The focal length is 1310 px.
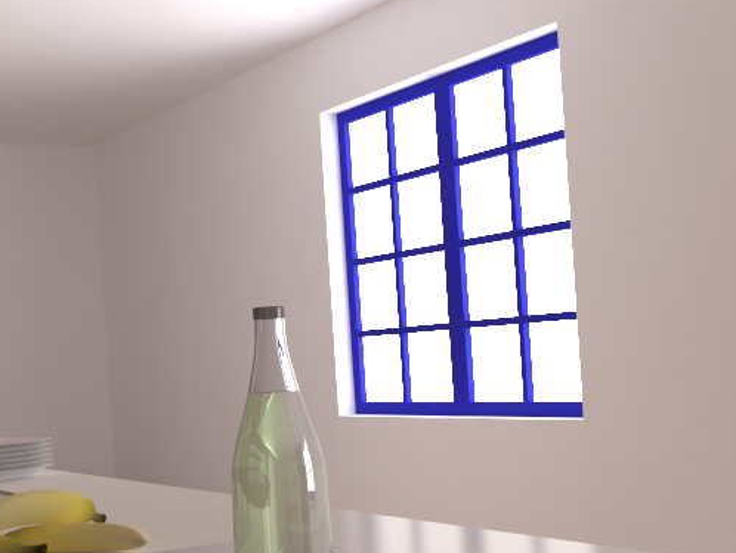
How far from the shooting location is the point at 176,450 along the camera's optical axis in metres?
7.76

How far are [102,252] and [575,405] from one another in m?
4.65

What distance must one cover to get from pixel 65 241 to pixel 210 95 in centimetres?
194

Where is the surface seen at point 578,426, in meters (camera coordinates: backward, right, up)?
(-4.71, 0.75, -0.54)

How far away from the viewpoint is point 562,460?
479cm

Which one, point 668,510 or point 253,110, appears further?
point 253,110

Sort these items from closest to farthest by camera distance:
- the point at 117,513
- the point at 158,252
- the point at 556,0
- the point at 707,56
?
the point at 117,513, the point at 707,56, the point at 556,0, the point at 158,252

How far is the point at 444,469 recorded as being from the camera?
542cm

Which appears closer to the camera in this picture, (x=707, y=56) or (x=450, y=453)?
(x=707, y=56)

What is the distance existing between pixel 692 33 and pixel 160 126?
4.26 m

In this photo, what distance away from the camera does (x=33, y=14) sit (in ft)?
18.0

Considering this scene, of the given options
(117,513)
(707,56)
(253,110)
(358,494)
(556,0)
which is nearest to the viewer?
(117,513)

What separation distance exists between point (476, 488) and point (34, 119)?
3.88 m

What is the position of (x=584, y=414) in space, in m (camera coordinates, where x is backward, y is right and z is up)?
(-4.68, 0.77, -0.49)

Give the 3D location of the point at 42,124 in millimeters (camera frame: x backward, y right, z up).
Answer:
(-7909, -1973, 916)

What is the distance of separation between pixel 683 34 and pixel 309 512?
3654mm

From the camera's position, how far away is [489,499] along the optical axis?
5.17 m

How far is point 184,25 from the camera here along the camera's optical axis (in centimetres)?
585

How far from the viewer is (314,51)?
6253 millimetres

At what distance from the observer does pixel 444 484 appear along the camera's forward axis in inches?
214

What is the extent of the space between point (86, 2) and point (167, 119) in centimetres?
238

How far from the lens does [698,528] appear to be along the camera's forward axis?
4.23 m

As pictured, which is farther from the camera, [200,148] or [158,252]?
[158,252]
